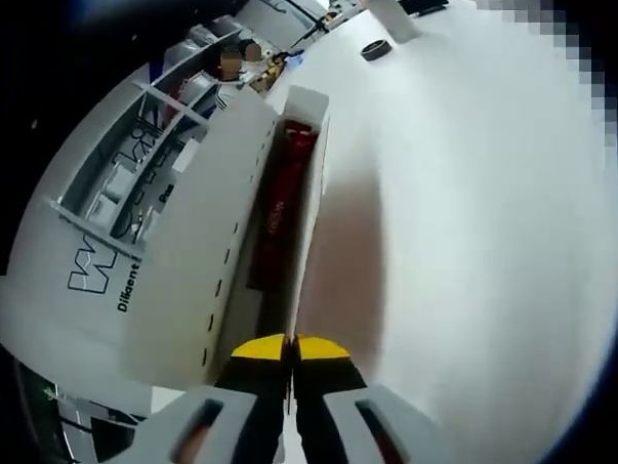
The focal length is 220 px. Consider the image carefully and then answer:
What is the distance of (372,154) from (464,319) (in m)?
0.207

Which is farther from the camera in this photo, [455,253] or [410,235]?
[410,235]

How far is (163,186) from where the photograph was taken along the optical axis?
2.044 metres

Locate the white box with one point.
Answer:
(217,244)

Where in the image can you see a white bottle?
[386, 6]

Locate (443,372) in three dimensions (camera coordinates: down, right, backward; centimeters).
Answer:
(9.2, 9.2, -10.1)

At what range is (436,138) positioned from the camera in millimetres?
186

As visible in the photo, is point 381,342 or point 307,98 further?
point 307,98

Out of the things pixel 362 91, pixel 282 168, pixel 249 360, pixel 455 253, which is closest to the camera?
pixel 249 360

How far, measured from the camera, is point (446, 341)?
0.364ft

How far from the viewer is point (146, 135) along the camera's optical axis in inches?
74.68

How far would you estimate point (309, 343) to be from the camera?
9.4 centimetres

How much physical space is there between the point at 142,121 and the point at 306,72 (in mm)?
2452

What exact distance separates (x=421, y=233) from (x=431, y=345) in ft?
0.295

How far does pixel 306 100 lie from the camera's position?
21.3 cm

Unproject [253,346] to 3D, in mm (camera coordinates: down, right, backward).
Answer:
(55, -26, -90)

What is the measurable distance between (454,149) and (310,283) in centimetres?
20.5

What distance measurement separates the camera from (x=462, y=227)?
13.7 cm

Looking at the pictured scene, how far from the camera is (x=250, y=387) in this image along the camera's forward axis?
5.9cm
